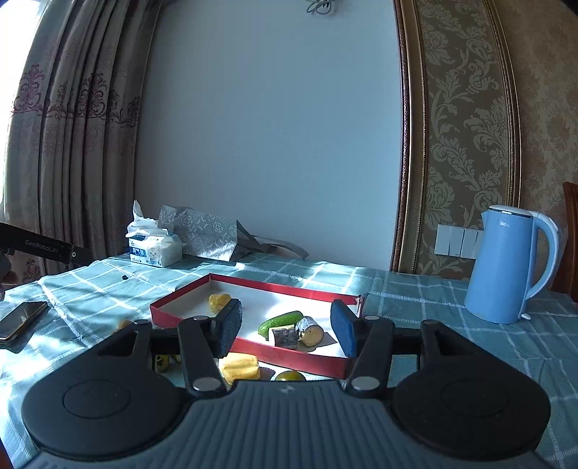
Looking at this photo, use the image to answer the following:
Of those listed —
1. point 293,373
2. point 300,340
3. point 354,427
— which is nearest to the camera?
point 354,427

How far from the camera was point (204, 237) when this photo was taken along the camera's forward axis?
73.4cm

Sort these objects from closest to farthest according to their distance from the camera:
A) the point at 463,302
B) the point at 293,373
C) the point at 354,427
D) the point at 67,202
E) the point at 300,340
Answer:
the point at 354,427
the point at 293,373
the point at 300,340
the point at 463,302
the point at 67,202

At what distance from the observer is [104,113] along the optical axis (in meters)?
0.89

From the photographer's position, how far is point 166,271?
0.62m

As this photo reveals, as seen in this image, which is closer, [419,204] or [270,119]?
[419,204]

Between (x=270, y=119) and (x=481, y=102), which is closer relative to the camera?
(x=481, y=102)

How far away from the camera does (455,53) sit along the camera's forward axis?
1.881 ft

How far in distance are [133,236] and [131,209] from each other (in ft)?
2.36

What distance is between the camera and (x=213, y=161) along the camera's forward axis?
3.429 feet

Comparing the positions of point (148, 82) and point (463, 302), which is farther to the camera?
point (148, 82)

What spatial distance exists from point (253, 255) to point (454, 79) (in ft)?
2.75

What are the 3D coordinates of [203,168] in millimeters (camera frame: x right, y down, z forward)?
(-349, -300, 1069)

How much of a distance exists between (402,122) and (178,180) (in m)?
0.94

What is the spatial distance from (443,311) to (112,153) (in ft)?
4.47

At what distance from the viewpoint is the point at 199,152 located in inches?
41.89

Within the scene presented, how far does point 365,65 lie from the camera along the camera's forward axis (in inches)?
29.39

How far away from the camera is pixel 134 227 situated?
66.7 cm

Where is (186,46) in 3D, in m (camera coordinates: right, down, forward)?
(-0.487, -0.945, 0.999)

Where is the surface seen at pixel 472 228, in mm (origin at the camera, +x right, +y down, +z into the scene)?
(547, -34, 663)

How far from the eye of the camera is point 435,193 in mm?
694

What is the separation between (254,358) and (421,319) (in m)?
0.33

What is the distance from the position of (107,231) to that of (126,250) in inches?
8.10
